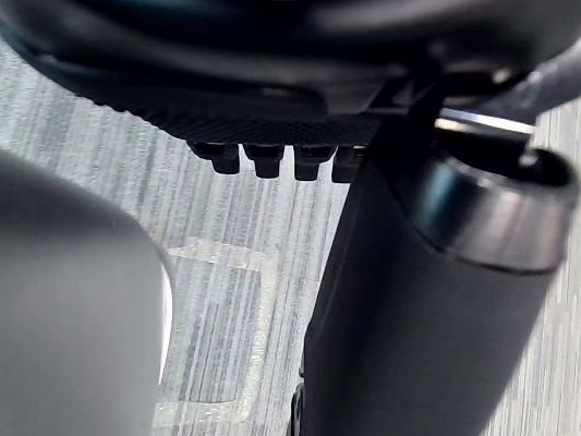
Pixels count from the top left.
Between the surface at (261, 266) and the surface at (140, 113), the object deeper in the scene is the surface at (261, 266).
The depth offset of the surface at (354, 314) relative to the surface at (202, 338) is -48.2 cm.
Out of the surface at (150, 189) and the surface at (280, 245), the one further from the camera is the surface at (280, 245).
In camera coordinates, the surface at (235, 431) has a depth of 56.6 cm.
